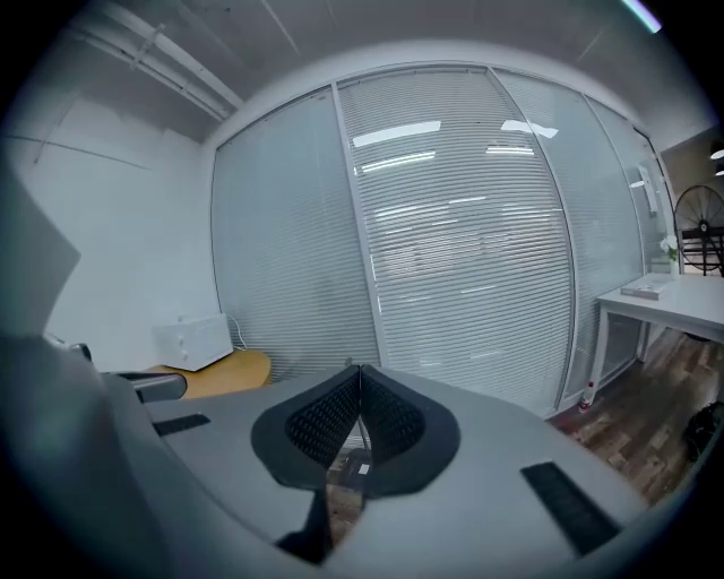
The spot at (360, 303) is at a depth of 0.737 m.
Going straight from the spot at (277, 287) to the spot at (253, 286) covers 0.174 m.
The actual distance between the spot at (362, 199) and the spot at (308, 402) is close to 0.768 m.
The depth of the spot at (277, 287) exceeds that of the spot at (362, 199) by 0.126 m.
